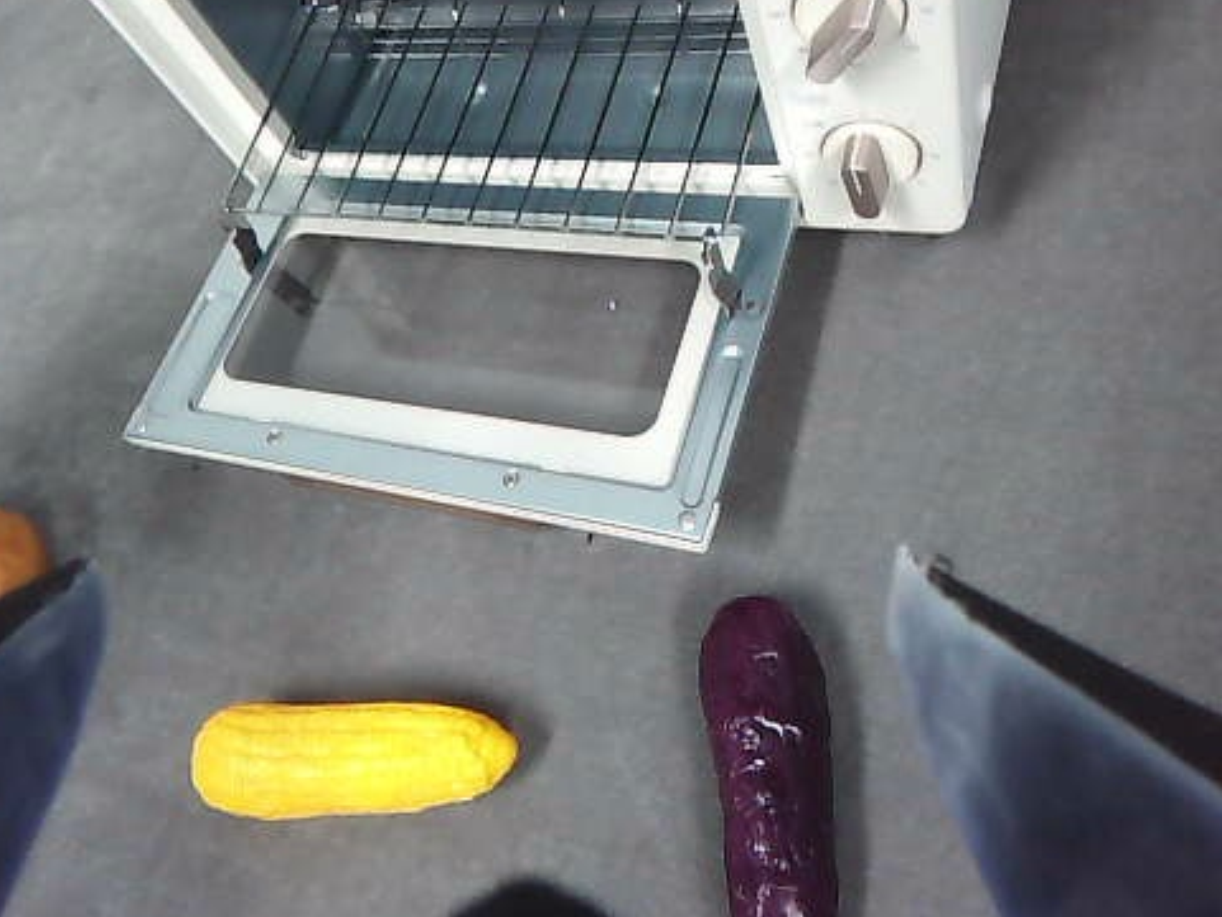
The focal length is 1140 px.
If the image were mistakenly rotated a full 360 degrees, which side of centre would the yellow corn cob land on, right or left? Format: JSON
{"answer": "left"}
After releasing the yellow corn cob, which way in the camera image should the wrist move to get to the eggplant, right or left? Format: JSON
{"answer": "right"}
